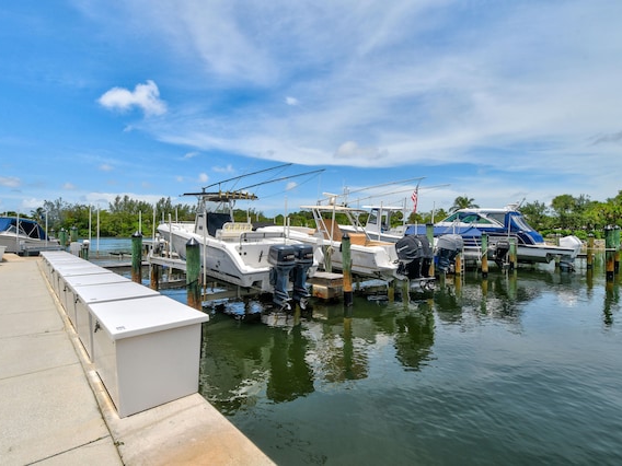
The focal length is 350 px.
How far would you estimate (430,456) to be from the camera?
396cm

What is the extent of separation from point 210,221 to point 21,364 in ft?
26.0

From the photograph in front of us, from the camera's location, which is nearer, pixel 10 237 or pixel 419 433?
pixel 419 433

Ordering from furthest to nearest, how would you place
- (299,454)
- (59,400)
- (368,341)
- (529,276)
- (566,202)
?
(566,202) → (529,276) → (368,341) → (299,454) → (59,400)

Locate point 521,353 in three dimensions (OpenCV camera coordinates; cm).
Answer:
(428, 246, 709)

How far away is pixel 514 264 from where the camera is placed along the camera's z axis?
19.1 metres

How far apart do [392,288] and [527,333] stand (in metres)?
5.07

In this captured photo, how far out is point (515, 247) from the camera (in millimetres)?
19272

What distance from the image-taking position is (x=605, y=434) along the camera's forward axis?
437cm

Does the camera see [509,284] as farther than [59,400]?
Yes

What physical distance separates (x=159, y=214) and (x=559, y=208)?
70.0 meters

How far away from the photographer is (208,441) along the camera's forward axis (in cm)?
241

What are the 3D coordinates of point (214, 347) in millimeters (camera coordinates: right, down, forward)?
(-2071, 2457, 7605)

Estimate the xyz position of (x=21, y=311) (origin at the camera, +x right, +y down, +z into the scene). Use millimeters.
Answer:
(-4857, 1319, 6023)

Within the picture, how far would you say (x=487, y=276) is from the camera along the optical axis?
59.6ft

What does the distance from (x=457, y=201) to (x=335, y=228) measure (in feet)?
175

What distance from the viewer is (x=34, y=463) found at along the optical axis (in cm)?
221

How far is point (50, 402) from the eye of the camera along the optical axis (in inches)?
116

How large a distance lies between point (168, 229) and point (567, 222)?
55353 mm

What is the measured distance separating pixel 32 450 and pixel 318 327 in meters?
7.16

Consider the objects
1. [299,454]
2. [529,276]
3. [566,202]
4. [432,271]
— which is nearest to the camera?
[299,454]

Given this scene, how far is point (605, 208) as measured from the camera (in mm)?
47739

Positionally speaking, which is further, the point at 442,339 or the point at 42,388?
the point at 442,339
